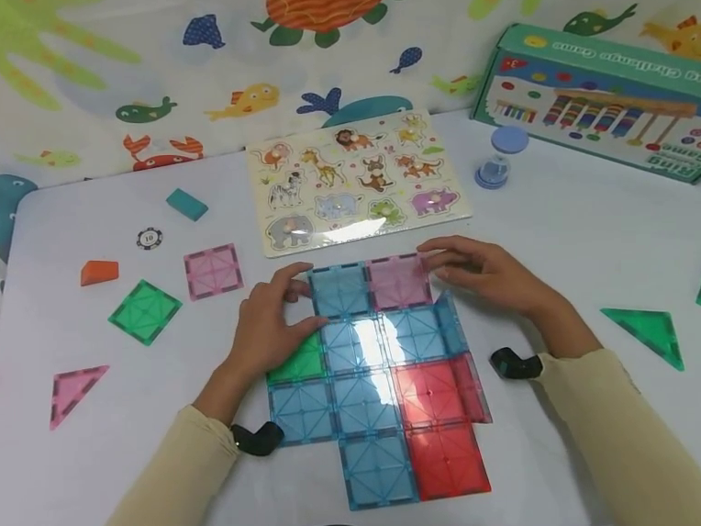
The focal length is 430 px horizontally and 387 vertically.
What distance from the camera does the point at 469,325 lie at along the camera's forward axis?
0.561 meters

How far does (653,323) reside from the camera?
1.769ft

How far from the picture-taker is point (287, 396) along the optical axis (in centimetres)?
52.6

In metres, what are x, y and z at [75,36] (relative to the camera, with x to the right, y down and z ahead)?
(-0.295, -0.269, 0.419)

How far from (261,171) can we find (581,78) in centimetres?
43.9

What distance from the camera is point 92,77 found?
47.3 cm

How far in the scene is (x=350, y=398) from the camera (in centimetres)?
52.1

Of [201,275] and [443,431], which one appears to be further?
[201,275]

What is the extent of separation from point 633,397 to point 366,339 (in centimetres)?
26.7

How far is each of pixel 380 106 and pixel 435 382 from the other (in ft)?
1.473

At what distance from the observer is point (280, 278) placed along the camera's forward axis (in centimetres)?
51.7

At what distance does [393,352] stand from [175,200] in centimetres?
40.0

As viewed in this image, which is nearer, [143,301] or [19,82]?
[19,82]

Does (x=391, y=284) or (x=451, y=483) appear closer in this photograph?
(x=451, y=483)

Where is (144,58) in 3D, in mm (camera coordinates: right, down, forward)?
(-238, -263, 462)

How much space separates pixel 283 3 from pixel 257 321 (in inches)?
15.52

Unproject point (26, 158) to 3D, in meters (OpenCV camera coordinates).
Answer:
(-0.481, -0.171, 0.586)

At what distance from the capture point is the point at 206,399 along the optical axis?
448 mm

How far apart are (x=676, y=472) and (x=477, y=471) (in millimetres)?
176

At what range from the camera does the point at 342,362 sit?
0.537m

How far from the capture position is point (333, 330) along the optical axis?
21.83 inches
